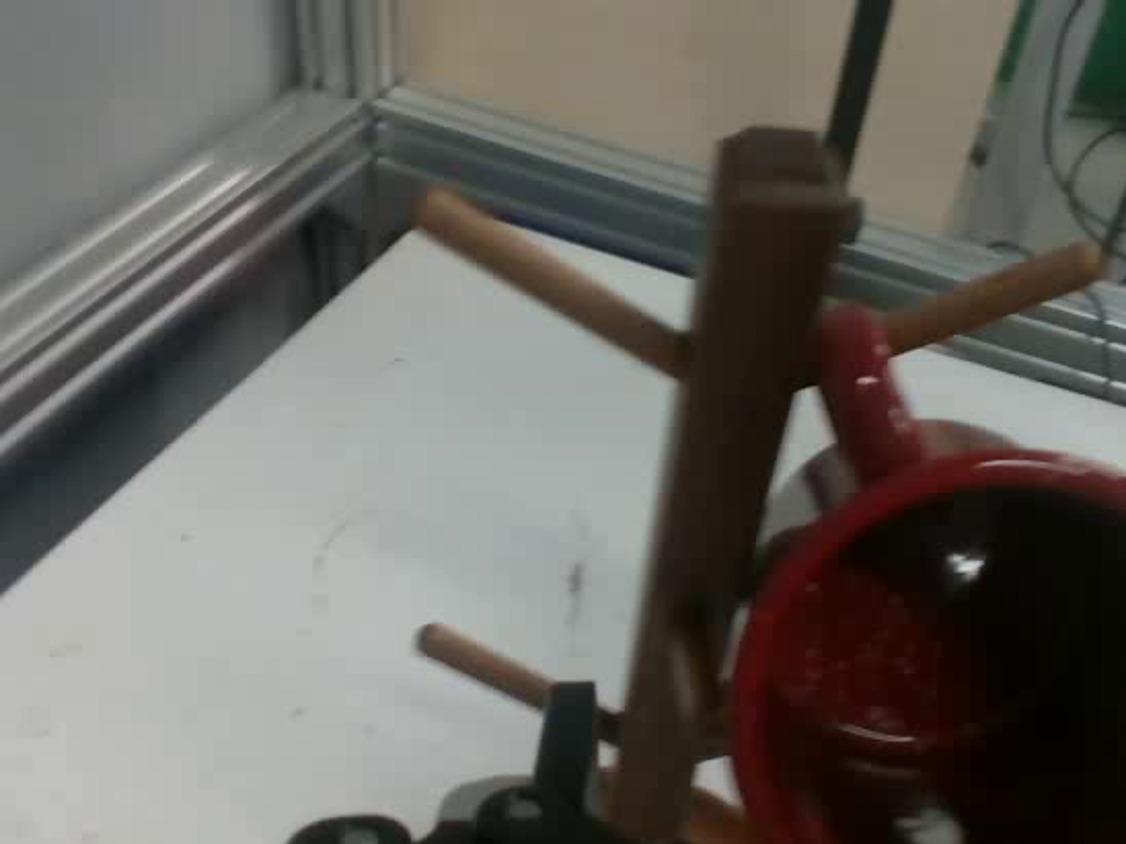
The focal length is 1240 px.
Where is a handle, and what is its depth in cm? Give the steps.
Location: (878, 440)
Opposite edges: (824, 403), (893, 382)
Size in the image = sqrt((893 - 824)^2 + (403 - 382)^2) = 72 px
Real size ≈ 1.3 cm
Depth = focal length * real size / size in the image = 1240 * 1.3 / 72 = 22.4 cm
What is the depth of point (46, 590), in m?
0.53
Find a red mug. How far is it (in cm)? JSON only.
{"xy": [956, 641], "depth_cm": 30.5}
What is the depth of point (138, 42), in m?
0.80
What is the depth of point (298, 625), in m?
0.53
